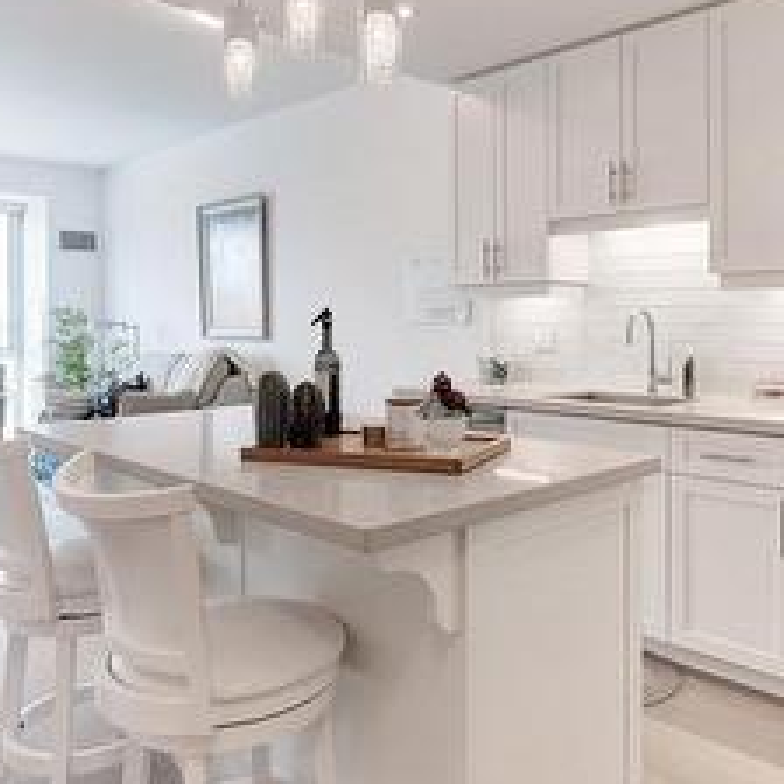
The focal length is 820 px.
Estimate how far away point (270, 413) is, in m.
1.941
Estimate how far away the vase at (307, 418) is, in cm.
192.4
